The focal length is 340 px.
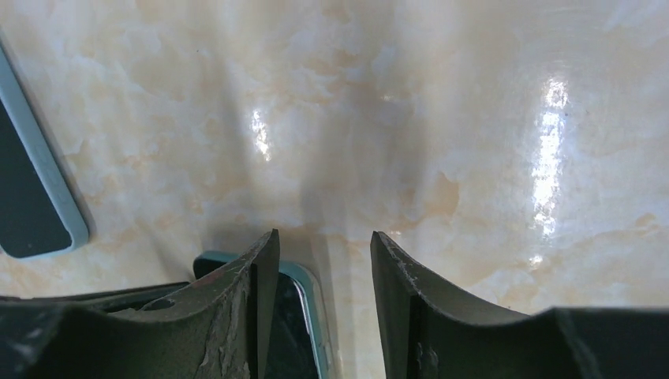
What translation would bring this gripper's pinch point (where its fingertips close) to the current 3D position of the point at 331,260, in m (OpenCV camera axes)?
(0.002, 0.016, 0.033)

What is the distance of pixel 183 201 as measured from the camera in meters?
0.197

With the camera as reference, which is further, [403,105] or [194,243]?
[194,243]

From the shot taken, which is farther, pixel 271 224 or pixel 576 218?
pixel 271 224

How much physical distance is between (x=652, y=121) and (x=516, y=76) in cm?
5.1

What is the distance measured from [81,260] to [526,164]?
0.285 m

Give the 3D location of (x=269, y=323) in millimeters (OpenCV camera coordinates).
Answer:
(-22, 44, 114)

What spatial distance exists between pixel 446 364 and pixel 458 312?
13 mm

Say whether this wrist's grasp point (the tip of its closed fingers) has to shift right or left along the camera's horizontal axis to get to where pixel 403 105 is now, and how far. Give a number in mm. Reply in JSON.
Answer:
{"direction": "right", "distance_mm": 34}

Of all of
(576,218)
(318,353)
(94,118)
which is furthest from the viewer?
(94,118)

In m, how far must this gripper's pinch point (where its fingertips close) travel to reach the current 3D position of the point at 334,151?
0.042

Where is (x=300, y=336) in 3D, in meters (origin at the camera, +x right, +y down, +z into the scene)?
(-0.017, 0.072, 0.170)

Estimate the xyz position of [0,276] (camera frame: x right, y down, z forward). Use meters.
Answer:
(-0.271, 0.069, 0.274)

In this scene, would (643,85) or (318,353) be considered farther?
(318,353)

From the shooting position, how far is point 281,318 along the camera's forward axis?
0.169 metres

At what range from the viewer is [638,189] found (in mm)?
132

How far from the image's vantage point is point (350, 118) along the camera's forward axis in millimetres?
155

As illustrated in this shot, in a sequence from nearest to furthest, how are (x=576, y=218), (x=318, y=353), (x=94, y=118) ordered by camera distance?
(x=576, y=218) < (x=318, y=353) < (x=94, y=118)

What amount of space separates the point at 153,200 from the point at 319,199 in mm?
106

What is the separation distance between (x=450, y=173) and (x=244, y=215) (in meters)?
0.110

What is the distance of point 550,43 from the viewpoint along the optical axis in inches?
4.93

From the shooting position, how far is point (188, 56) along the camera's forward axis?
16.7 centimetres

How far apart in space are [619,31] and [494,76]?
4.2 cm

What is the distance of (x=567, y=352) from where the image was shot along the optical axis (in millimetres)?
32

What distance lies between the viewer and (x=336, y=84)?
0.497 feet

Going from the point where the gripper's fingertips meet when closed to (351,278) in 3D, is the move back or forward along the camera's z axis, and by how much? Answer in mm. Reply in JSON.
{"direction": "forward", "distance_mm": 33}

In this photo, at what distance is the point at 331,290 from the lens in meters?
0.188
